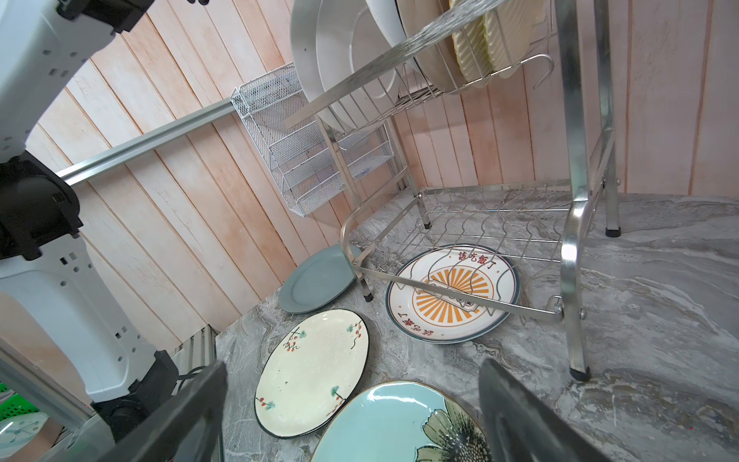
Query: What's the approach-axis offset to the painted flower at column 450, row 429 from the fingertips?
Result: approx. 8.9 centimetres
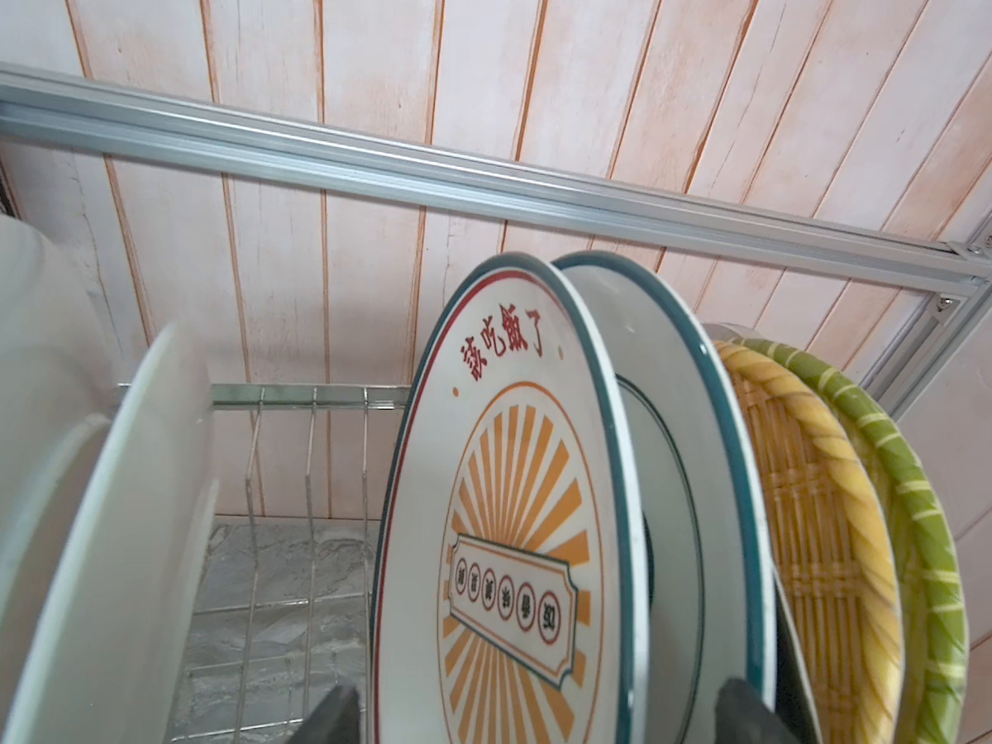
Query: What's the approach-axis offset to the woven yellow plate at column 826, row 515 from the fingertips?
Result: approx. 5.9 centimetres
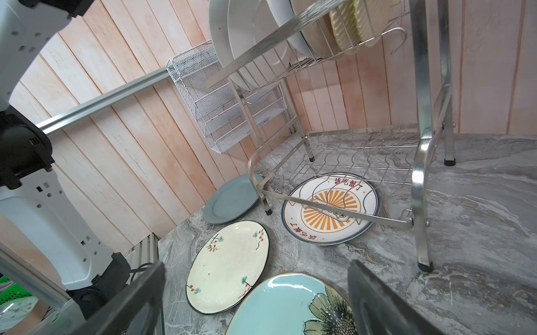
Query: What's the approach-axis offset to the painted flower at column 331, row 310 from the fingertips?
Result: approx. 8.6 centimetres
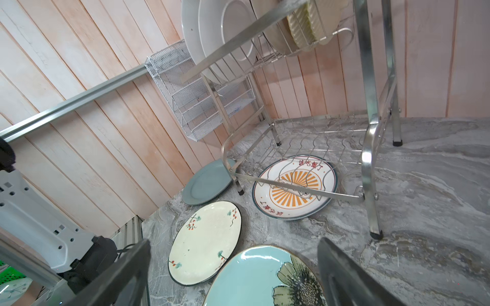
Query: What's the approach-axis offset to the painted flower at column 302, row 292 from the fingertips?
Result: approx. 7.6 centimetres
